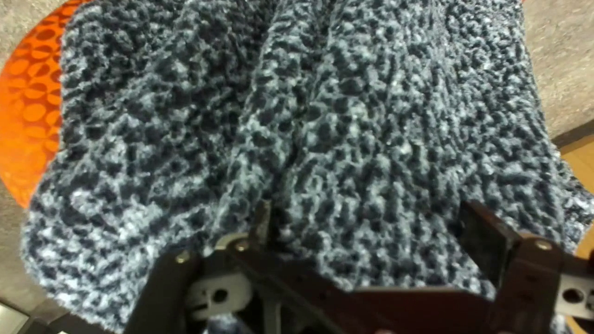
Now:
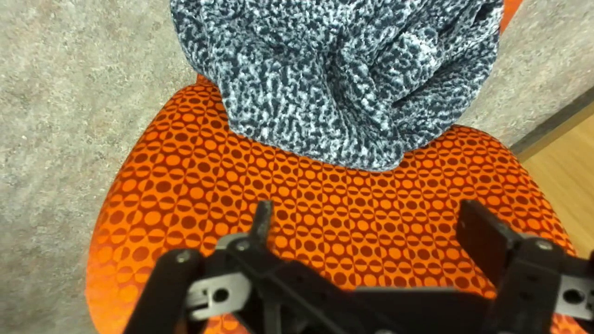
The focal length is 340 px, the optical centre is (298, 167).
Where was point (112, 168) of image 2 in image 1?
hidden
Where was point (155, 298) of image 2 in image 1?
on the gripper
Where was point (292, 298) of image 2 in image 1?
on the gripper
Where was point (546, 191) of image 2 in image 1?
hidden
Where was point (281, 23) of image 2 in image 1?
out of view
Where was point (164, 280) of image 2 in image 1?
on the gripper
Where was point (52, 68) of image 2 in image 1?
out of view
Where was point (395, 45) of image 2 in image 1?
out of view
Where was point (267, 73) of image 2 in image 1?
out of view
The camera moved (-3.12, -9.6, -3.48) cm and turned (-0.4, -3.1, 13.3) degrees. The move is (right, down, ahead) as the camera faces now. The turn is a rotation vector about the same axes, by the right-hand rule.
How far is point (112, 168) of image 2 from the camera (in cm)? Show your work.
Match in image 1: hidden, so can't triangulate
Depth ~ 133.3 cm
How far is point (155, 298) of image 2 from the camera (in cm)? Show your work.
Match in image 1: it moves with the camera, so can't triangulate
Depth ~ 9.0 cm
